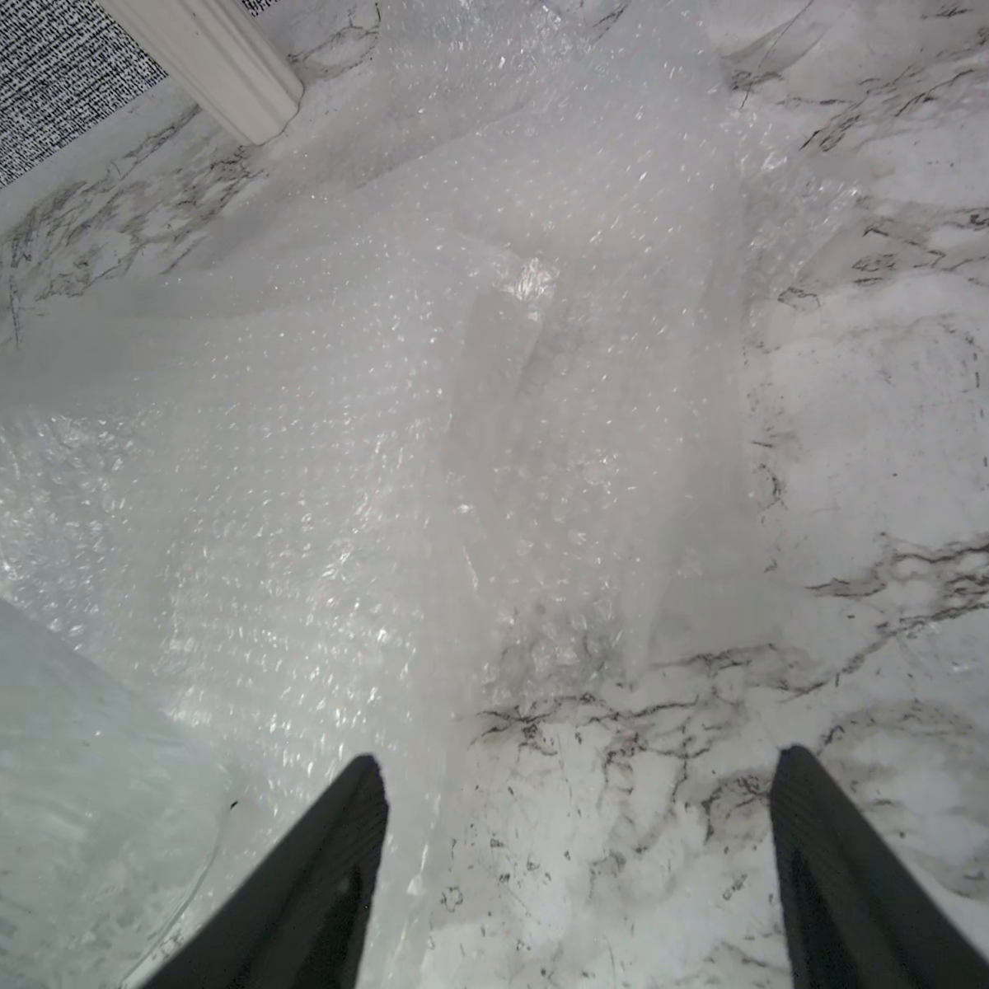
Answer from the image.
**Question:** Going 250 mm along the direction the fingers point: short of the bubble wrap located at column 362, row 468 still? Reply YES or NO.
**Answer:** NO.

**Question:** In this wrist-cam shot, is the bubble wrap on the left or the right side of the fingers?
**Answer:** left

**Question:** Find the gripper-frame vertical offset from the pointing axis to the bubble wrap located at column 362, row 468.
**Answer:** Down by 23 mm.

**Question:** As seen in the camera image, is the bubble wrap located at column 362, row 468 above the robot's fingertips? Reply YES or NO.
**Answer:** YES.

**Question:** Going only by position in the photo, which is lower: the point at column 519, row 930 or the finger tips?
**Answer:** The point at column 519, row 930.

